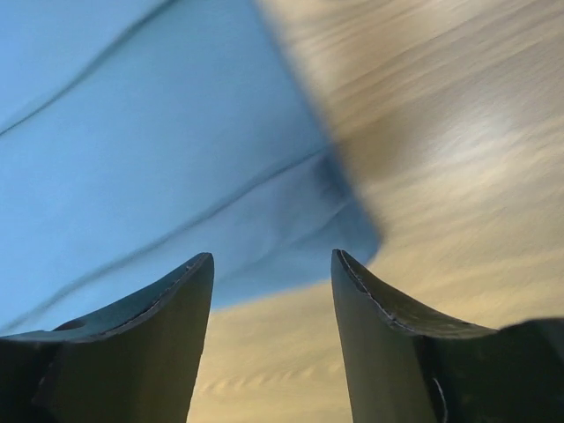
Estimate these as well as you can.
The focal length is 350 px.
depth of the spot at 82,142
22.1 cm
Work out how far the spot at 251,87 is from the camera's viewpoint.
17.4 cm
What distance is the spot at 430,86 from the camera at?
15.2 cm
